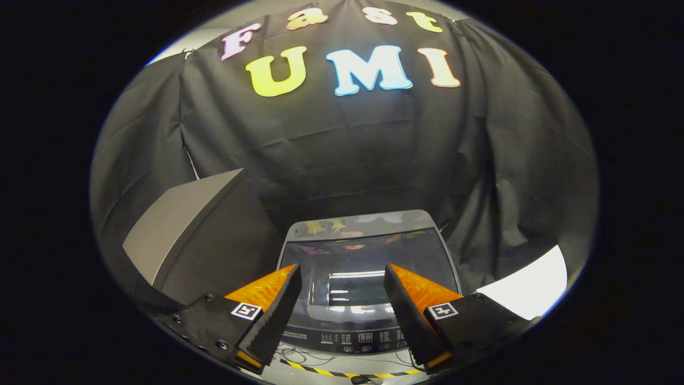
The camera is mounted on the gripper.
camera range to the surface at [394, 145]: 0.78 m.
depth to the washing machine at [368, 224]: 0.43 m.
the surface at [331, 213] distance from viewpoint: 1.00 m.
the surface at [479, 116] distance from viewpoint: 0.62 m.
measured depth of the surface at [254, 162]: 0.82 m.
